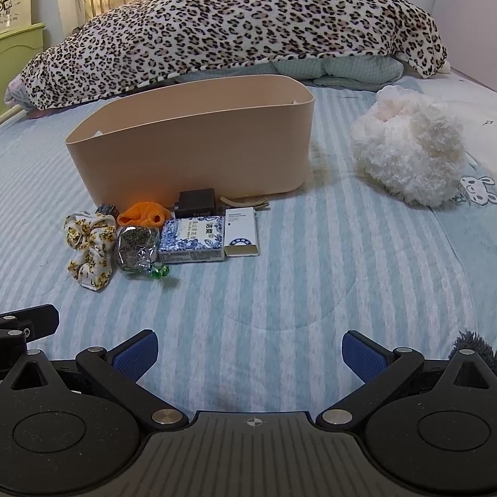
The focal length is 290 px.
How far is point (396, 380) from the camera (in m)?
0.071
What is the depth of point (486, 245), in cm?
27.6
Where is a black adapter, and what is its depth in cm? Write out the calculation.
Pixel: (197, 204)
Edge pixels: (174, 205), (215, 201)
Size in pixels = √((215 − 174)² + (205 − 201)²) = 41 px
True size ≈ 4.3 cm
Distance from the camera = focal length × true size ÷ size in pixels = 290 × 4.3 ÷ 41 = 30.4 cm
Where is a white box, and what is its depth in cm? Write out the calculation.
Pixel: (241, 233)
Edge pixels: (224, 234), (256, 231)
Size in pixels = √((256 − 224)² + (234 − 231)²) = 32 px
True size ≈ 3.2 cm
Distance from the camera = focal length × true size ÷ size in pixels = 290 × 3.2 ÷ 32 = 29.0 cm
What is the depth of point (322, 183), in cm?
35.6
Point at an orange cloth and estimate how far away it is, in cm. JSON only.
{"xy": [144, 213], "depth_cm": 29.9}
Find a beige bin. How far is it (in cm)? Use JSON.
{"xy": [194, 150], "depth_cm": 27.1}
